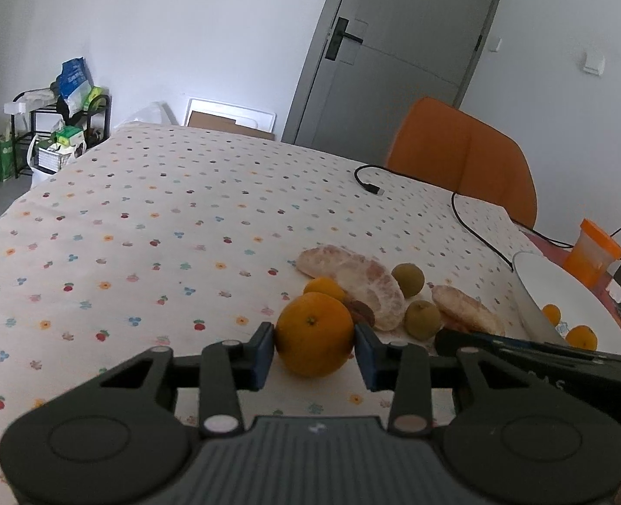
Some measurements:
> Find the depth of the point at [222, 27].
125.6 cm
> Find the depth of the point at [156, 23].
117.9 cm
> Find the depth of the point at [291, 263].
24.3 cm
